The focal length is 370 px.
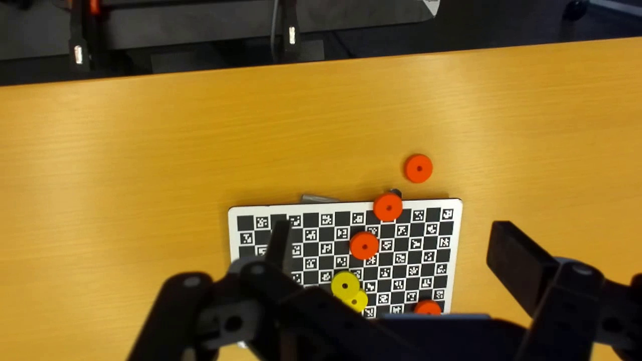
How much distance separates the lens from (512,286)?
0.462 ft

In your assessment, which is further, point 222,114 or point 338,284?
point 338,284

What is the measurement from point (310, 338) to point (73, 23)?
486mm

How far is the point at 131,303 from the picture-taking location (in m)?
0.468

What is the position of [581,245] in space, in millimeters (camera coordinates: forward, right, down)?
(538, 378, 92)

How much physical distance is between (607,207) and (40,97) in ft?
2.446

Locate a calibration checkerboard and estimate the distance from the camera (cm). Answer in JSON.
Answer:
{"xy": [395, 257], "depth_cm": 48.6}

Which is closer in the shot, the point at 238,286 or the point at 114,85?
the point at 238,286

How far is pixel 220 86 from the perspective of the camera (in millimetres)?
430

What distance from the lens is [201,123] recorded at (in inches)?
17.17

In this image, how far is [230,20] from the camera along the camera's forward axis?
45.1cm

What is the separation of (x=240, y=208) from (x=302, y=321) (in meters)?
0.366

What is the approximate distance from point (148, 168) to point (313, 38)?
261 millimetres

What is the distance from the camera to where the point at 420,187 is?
488 mm

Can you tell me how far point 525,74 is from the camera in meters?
0.474

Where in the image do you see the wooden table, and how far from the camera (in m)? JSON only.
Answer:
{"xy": [150, 150], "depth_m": 0.435}

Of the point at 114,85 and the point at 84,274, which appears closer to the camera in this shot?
the point at 114,85

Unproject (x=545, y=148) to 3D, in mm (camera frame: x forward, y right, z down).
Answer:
(499, 302, -47)

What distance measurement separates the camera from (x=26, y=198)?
429mm
